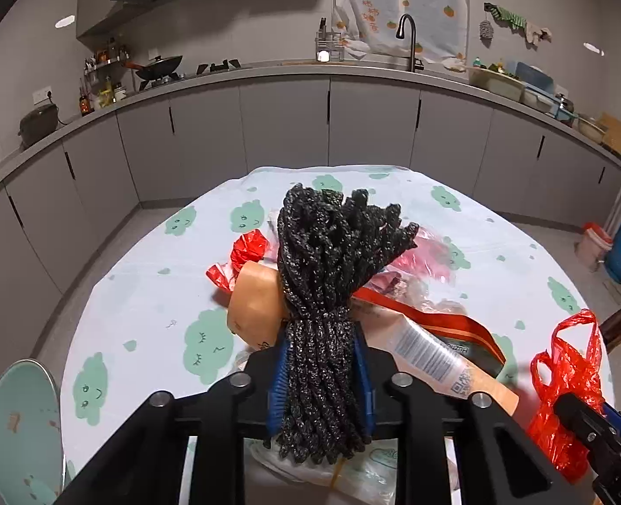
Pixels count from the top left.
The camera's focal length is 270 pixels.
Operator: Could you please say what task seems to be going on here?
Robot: The gripper seems to be picking up or holding a black, net-like bundle above a cluttered table.
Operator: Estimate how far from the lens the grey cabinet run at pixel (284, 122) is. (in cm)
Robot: Approximately 116.9 cm.
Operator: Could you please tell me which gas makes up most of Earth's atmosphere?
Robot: Nitrogen
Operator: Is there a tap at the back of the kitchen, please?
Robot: Yes, there is.
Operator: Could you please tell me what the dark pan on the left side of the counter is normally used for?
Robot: It is normally used for cooking food on a stove.
